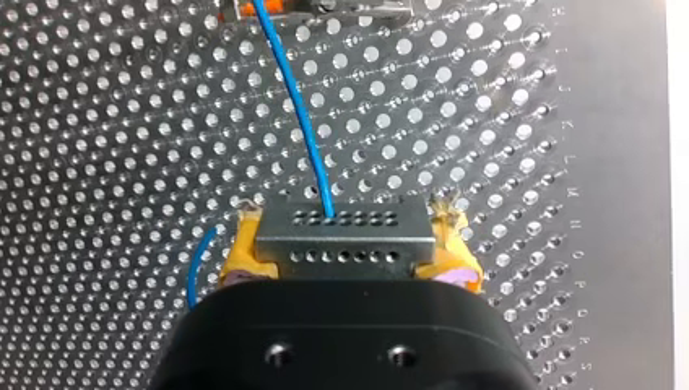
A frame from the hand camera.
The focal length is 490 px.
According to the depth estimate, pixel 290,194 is 0.345 m from the camera.
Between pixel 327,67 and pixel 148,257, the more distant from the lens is pixel 148,257.
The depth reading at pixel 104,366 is 0.464 m.
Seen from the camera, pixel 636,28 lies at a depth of 0.250 m.
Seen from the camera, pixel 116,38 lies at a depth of 0.341 m.
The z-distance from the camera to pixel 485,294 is 0.324 m.
